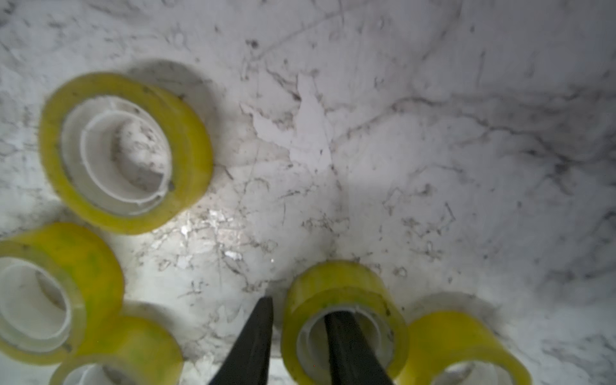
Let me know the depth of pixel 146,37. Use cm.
Its depth is about 7.8 centimetres.
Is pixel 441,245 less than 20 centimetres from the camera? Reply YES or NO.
YES
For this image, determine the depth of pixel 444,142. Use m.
Depth: 0.083 metres.
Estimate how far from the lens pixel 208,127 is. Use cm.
Pixel 208,127 sits about 8.3 centimetres away.
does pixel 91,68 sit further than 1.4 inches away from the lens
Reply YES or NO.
YES
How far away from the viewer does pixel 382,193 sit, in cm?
Around 8.7 centimetres.
